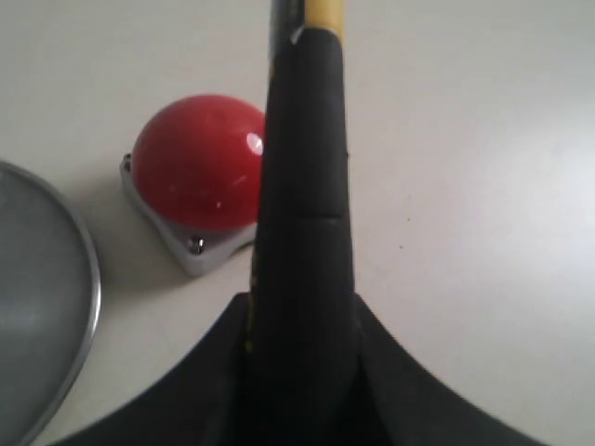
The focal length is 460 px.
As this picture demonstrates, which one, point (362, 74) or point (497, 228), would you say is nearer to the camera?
point (497, 228)

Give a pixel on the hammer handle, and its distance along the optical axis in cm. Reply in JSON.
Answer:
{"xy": [302, 186], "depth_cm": 8.6}

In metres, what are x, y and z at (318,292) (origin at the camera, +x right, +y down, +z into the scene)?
(0.004, 0.016, 0.079)

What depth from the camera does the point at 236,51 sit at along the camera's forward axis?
1.235ft

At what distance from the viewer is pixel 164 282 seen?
0.268 m

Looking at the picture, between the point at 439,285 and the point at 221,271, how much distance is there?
0.443ft

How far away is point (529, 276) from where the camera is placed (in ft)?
0.984

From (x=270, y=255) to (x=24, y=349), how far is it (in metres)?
0.207

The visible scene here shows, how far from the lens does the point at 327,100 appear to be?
0.307 ft

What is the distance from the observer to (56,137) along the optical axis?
0.315 metres

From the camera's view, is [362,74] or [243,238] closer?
[243,238]

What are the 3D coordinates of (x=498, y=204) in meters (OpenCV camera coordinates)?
(0.144, 0.002, 0.327)

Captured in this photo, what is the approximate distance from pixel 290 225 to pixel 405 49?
0.364 meters

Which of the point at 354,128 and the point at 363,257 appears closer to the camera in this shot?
the point at 363,257

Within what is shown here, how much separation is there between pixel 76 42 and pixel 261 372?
370 mm

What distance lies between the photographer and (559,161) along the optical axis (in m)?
0.358

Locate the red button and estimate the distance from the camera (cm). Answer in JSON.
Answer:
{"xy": [197, 158], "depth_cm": 22.1}

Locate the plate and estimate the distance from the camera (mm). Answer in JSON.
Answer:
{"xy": [89, 280], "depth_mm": 242}

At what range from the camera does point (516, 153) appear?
0.356 metres

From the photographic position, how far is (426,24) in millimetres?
428
